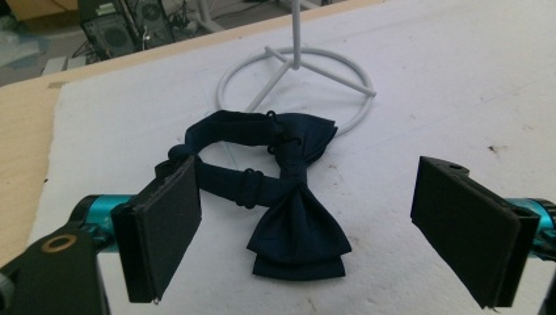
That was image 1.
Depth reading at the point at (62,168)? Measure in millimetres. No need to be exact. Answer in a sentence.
The point at (62,168) sits about 208mm away.
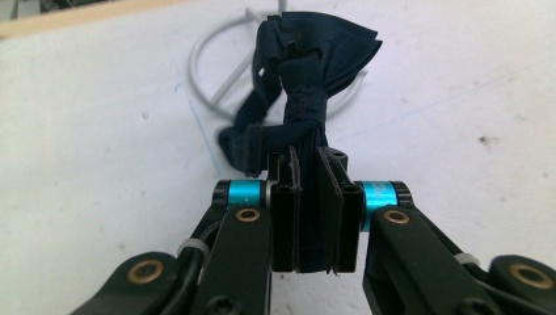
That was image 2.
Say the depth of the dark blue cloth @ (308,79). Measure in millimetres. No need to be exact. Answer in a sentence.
Its depth is about 94mm.
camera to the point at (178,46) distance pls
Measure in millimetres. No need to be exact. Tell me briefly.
Maybe 237mm.
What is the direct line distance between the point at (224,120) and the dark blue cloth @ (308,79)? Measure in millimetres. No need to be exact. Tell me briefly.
Around 111mm, point to point.
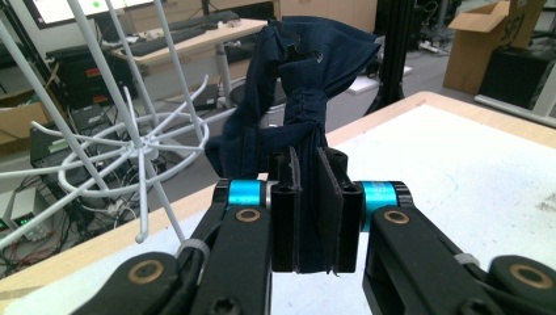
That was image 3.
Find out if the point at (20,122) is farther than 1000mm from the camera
yep
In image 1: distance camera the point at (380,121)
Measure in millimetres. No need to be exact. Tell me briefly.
Maybe 224mm.
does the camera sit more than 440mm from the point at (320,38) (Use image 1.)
nope
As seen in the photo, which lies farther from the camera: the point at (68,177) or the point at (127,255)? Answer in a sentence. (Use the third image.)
The point at (68,177) is deeper.
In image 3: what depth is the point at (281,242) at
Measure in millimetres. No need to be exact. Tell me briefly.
Approximately 80mm.
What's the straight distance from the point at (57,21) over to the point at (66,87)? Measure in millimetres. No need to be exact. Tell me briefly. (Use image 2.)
Somewhere around 128mm.
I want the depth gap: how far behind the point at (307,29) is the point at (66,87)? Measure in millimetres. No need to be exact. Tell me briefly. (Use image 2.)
108mm.
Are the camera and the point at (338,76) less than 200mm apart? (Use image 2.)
yep
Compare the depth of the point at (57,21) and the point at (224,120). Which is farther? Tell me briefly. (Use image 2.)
Looks like the point at (57,21).
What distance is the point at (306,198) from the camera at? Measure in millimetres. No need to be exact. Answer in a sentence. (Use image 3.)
That's 90mm.
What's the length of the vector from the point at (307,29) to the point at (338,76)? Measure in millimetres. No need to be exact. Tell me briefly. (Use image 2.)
Approximately 20mm.
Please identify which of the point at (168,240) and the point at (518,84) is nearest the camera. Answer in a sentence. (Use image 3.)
I'd say the point at (168,240).
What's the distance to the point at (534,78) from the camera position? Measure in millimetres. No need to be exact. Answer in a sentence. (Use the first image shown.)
It's roughly 250mm from the lens.
